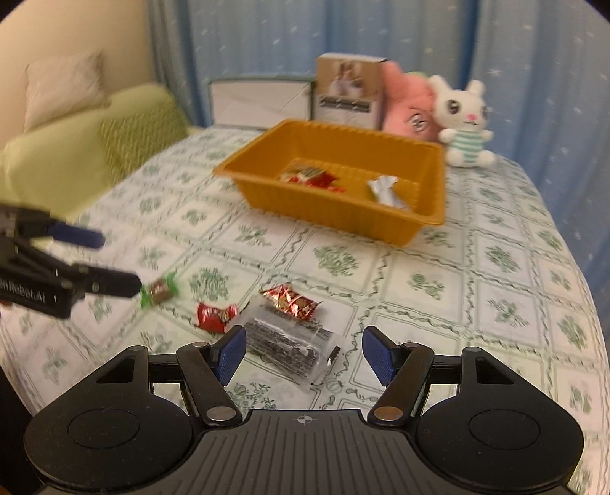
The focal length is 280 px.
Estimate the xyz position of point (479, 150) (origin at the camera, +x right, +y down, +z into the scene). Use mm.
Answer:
(341, -219, 446)

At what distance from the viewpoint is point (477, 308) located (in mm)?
246

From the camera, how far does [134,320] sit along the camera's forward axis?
0.24 meters

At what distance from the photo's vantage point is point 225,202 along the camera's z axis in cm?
38.6

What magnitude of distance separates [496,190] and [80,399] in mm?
573

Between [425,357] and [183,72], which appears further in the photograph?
[183,72]

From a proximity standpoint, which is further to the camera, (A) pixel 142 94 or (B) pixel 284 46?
(A) pixel 142 94

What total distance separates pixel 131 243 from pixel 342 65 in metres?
0.50

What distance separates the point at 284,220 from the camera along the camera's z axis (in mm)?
351

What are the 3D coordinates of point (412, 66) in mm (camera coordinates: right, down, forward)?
(298, -542, 605)

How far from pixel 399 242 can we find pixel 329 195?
97 millimetres

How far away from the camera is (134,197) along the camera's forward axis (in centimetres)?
41.3

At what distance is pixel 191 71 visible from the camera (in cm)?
112.0

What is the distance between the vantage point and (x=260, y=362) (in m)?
0.22

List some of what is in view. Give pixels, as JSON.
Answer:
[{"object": "clear crinkled packet", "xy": [291, 344]}]

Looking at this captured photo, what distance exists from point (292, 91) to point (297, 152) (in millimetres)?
180

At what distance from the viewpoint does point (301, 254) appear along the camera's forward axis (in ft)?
1.01

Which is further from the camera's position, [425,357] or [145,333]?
[145,333]
